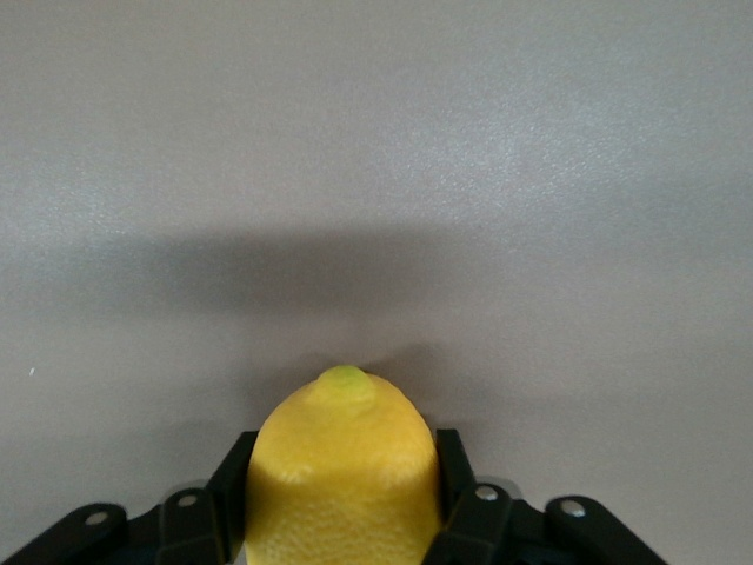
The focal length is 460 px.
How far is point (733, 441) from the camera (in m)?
0.163
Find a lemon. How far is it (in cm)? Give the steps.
Location: (344, 483)
Opposite edges: (250, 465), (438, 465)
Size in pixels = 438 - 250 = 188 px
True size ≈ 5.3 cm
Distance = focal length × true size / size in pixels = 460 × 5.3 / 188 = 13.0 cm
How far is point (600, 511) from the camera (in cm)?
10.4
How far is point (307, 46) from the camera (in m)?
0.149
